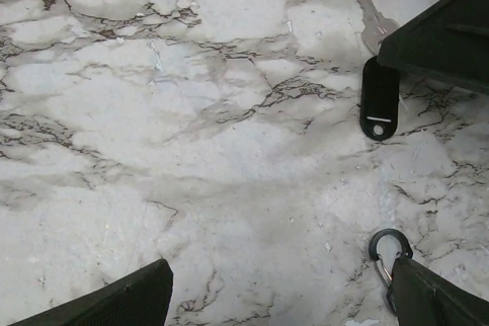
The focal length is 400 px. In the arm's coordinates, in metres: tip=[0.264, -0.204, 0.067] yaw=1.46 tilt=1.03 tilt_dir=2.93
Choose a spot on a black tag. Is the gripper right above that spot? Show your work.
Black tag: at (379, 103)
Spot straight below the gripper: (267, 271)
Gap right in the image: about 0.061 m
Gap up in the image: about 0.093 m
Image right, in the arm's axes = (cos(yaw), sin(yaw)) = (cos(1.46), sin(1.46)) = (0.111, 0.994)
Image up, in the arm's axes = (-sin(yaw), cos(yaw)) = (-0.994, 0.111)
Move = gap right * image right + gap up * image up = 0.061 * (0.111, 0.994) + 0.093 * (-0.994, 0.111) = (-0.086, 0.071) m
Target = tip + move = (0.264, -0.204) + (-0.086, 0.071) = (0.178, -0.133) m
Length of the move = sqrt((-0.086)^2 + 0.071^2) = 0.112 m
Lined up (within 0.02 m)? 0.112 >= 0.02, so no
